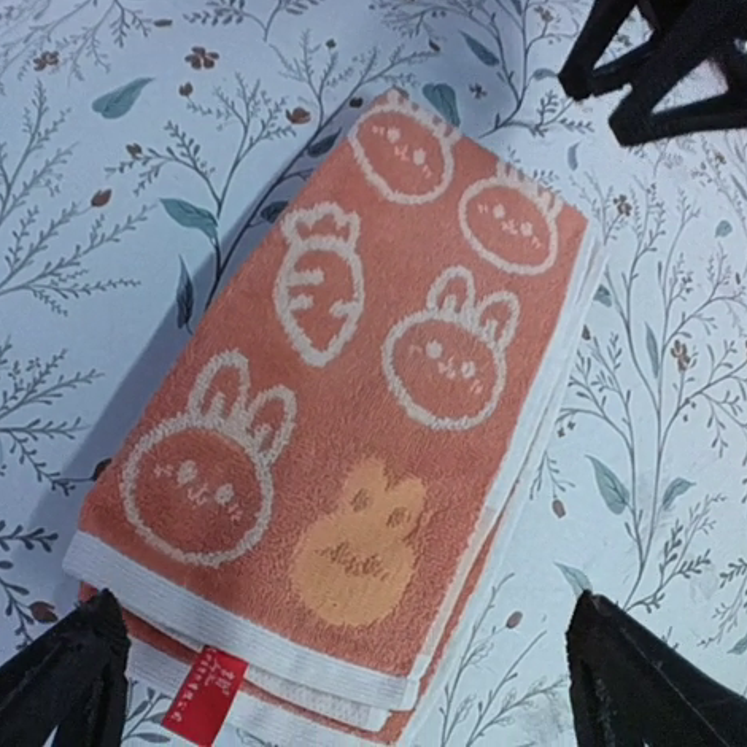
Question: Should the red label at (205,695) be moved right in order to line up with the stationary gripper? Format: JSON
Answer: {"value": true}

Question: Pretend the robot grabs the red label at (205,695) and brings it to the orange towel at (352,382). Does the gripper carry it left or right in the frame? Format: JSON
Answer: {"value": "right"}

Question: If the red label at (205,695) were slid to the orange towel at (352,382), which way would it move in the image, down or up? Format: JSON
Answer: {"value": "up"}

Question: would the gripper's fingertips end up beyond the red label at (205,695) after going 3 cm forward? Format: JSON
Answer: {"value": true}

